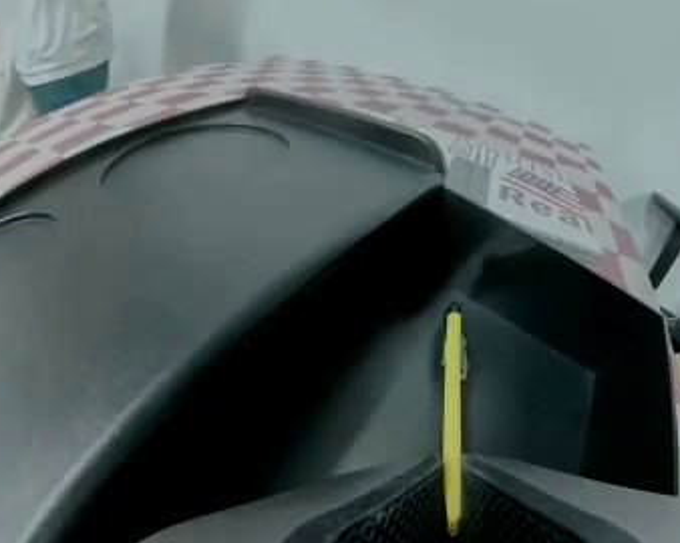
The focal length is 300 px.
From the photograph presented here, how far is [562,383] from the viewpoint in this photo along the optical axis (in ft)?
0.42

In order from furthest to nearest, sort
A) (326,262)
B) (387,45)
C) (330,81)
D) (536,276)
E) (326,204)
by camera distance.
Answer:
(387,45), (330,81), (536,276), (326,204), (326,262)

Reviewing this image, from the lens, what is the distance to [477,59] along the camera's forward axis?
660 mm

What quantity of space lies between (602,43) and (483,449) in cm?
89.5

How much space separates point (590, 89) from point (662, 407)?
83.3 centimetres

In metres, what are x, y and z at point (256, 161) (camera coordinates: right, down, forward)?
(-0.036, -0.046, 0.132)

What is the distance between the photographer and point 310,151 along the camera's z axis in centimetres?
14.2

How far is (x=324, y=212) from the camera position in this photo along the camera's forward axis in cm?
10.6

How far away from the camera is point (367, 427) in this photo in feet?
0.39

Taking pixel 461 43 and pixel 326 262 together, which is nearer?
pixel 326 262

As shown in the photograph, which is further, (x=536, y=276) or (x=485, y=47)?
(x=485, y=47)

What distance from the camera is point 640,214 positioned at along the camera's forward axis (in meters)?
0.54

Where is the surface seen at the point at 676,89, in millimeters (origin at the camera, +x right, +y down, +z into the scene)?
(739, -488, 380)

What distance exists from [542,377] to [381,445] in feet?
0.31

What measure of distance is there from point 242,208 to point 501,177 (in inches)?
8.61

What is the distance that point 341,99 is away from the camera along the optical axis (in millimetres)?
497

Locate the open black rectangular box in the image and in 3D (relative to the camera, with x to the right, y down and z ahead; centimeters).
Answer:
[212,290], at (-3.2, 0.4, 7.9)

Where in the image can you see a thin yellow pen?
(451, 401)

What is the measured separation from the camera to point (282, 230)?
0.321 feet
